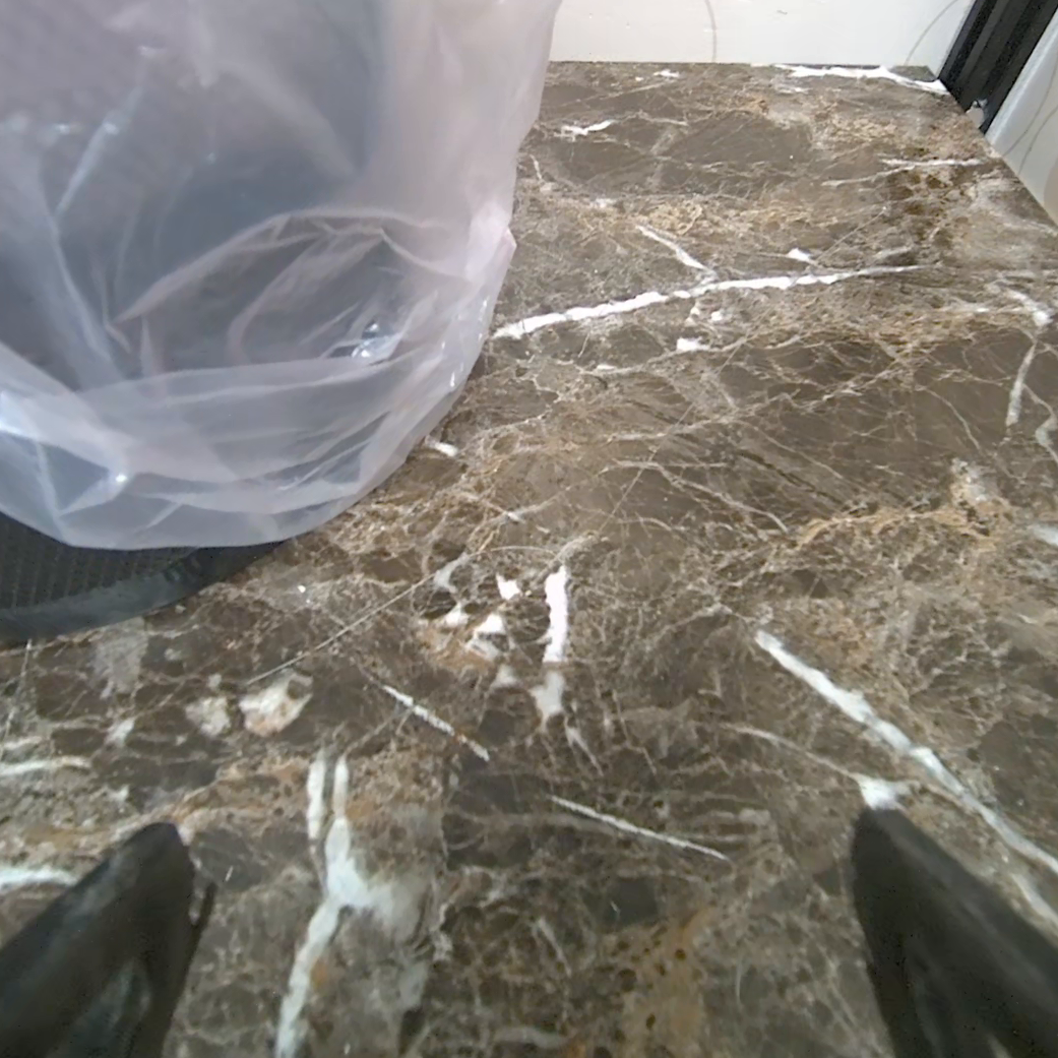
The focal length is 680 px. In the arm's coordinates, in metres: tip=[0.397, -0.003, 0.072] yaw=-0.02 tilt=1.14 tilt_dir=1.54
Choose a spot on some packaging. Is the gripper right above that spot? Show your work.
Packaging: at (33, 161)
Spot straight below the gripper: (512, 921)
Error right in the image ≈ -0.061 m
Error up in the image ≈ 0.055 m
Image right, in the arm's axes = (cos(yaw), sin(yaw)) = (cos(-0.02), sin(-0.02)) = (1.000, -0.020)
Image up, in the arm's axes = (-sin(yaw), cos(yaw)) = (0.020, 1.000)
Move = error right · image right + error up · image up = -0.061 · (1.000, -0.020) + 0.055 · (0.020, 1.000) = (-0.060, 0.056) m
Target = tip + move = (0.397, -0.003) + (-0.060, 0.056) = (0.337, 0.053) m
Length of the move = √((-0.060)² + 0.056²) = 0.082 m
Lined up (within 0.02 m)? 0.082 ≥ 0.02, so no
